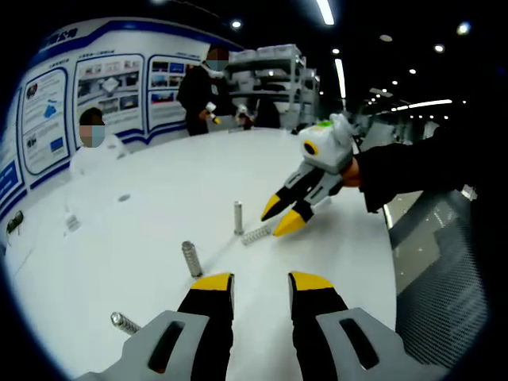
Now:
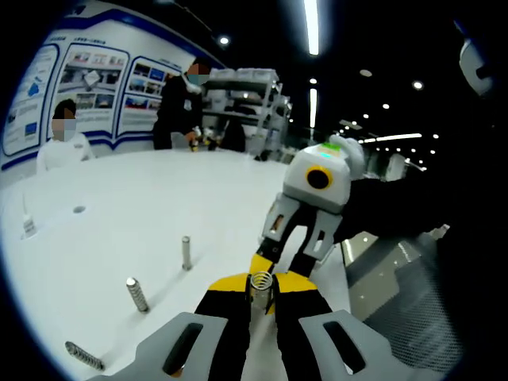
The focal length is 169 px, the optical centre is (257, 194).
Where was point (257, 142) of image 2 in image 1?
[291, 117]
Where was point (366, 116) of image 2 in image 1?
[395, 82]
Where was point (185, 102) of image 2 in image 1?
[212, 87]
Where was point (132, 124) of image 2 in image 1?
[163, 117]
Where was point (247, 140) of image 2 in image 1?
[281, 116]
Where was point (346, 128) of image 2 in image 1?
[377, 97]
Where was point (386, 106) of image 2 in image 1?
[413, 71]
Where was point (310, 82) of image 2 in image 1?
[333, 53]
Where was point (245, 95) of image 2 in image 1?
[271, 73]
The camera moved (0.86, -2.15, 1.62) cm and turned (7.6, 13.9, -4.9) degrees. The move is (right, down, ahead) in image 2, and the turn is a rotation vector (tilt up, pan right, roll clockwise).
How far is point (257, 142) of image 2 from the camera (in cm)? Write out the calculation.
Same point in image 1: (291, 117)
Lens distortion: too large to triangulate
Depth by eye ≈ 240.9 cm
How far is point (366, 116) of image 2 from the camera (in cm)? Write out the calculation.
Same point in image 1: (395, 82)
Lens distortion: too large to triangulate
Depth by eye ≈ 393.4 cm
